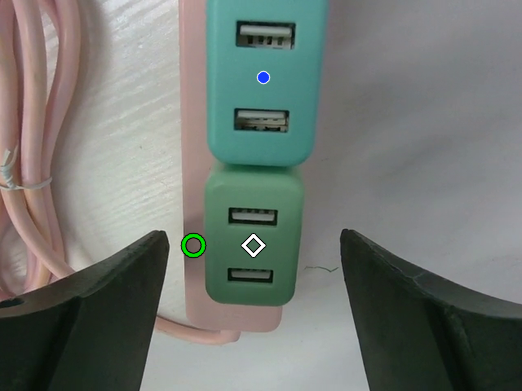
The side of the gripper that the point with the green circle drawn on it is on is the left.
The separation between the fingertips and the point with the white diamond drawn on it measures 5.7 centimeters.
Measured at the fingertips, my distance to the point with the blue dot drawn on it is 8.4 centimeters.
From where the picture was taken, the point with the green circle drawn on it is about 14.8 centimeters away.
